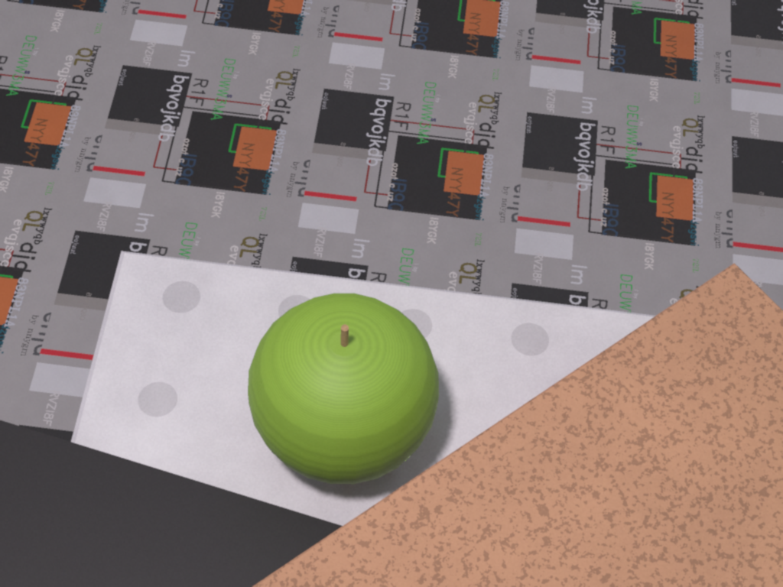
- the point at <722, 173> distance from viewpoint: 1.36 m.
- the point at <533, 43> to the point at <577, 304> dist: 0.31 m.
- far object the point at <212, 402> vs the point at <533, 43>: The point at <533, 43>.
